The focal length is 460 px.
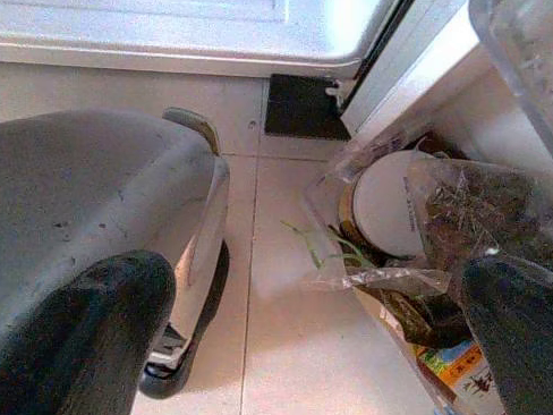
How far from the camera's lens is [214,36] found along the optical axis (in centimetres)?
45.6

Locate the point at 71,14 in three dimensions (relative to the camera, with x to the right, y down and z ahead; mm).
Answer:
(-200, -189, 458)

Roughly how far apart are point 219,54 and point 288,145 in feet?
0.47

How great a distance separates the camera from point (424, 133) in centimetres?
44.4

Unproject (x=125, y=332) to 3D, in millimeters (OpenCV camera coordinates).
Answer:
(-25, 21, 76)

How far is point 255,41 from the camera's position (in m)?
0.46

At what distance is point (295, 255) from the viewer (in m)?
0.56

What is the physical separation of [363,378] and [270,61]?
1.234 feet

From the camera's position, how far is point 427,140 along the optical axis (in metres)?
0.44

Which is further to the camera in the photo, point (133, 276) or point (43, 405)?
point (133, 276)

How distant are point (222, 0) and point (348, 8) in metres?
0.13

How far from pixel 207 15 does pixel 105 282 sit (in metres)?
0.43

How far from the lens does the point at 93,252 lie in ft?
0.34

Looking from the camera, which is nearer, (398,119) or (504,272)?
(504,272)

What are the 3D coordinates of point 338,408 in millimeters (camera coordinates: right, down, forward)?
(74, 241, 542)

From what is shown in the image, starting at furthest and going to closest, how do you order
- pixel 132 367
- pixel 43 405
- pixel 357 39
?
pixel 357 39 → pixel 132 367 → pixel 43 405

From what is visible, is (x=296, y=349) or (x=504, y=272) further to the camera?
(x=296, y=349)

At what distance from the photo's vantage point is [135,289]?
0.08 m

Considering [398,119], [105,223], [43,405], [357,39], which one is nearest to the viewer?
[43,405]

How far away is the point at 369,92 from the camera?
1.343 feet

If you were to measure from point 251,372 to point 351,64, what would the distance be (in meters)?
0.37

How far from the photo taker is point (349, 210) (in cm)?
42.2

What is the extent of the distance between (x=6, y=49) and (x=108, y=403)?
52.2cm
